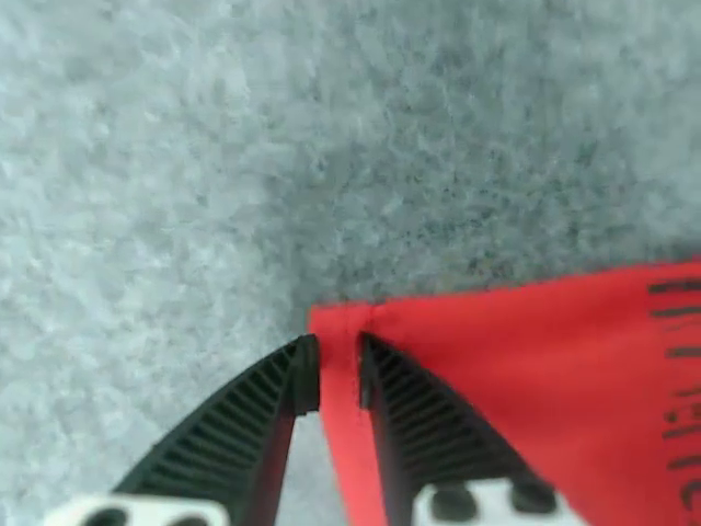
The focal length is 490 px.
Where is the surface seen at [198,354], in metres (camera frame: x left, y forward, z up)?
(0.041, 0.135, -0.025)

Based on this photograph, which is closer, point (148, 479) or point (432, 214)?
point (148, 479)

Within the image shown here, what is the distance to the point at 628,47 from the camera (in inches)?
4.37

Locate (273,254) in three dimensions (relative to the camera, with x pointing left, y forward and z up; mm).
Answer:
(20, 129, 2)

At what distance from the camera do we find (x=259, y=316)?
0.131 metres

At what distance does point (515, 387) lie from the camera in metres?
0.119

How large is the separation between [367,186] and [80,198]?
7.7cm

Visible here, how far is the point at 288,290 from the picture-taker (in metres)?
0.130

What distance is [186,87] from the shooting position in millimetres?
125

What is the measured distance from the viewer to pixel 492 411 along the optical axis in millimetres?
120

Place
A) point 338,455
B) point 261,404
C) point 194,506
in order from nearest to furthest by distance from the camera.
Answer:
point 194,506
point 261,404
point 338,455

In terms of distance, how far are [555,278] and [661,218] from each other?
27 millimetres

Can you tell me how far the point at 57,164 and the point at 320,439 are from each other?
0.332 ft

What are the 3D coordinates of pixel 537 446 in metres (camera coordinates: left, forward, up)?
(-0.045, 0.120, -0.044)

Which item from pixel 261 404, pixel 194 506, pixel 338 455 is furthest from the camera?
pixel 338 455

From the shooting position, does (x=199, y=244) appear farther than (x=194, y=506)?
Yes

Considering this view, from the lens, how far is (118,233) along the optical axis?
132 millimetres

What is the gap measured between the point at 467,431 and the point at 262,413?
0.040 m

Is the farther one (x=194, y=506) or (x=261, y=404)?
(x=261, y=404)

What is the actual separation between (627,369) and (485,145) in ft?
0.202

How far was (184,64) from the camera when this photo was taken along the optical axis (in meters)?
0.124

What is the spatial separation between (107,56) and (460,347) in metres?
0.115

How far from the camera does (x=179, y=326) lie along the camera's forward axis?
13.4 cm
